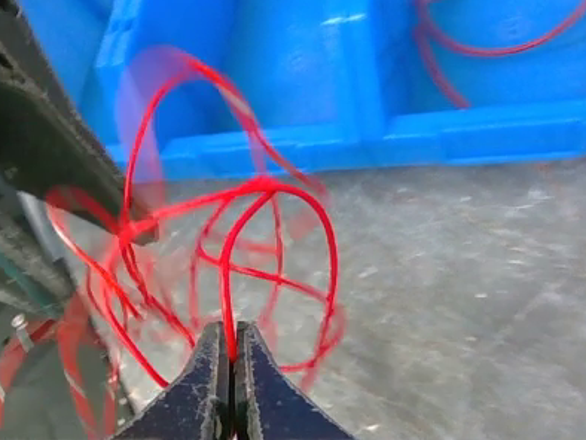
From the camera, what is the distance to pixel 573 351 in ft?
1.009

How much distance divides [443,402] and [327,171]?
0.171 m

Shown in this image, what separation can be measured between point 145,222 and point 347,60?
184 millimetres

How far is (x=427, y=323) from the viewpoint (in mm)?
339

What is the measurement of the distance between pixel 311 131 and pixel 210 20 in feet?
0.537

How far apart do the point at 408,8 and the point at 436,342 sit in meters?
0.223

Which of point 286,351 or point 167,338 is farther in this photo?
point 167,338

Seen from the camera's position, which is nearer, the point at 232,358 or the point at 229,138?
the point at 232,358

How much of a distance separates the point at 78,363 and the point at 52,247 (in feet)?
0.360

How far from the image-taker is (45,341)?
0.423 meters

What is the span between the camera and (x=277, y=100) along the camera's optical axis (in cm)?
45.1

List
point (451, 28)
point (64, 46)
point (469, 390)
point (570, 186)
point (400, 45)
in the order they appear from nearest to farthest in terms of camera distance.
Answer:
point (469, 390), point (570, 186), point (400, 45), point (451, 28), point (64, 46)

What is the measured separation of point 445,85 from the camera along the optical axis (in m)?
0.400

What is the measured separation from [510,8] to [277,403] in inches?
15.40

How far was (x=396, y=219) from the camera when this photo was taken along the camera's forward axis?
0.375 metres

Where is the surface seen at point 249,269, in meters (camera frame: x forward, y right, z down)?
(0.392, -0.030, 0.034)

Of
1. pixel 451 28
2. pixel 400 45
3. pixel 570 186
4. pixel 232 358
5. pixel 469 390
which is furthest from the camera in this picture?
pixel 451 28

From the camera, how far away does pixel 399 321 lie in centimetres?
34.4

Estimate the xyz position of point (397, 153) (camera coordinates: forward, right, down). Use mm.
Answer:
(354, 61, -38)

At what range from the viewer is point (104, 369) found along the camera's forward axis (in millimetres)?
396

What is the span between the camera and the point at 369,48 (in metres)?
0.318

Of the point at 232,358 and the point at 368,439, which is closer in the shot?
the point at 232,358

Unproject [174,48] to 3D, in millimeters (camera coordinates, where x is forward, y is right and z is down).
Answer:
(413, -84, -120)
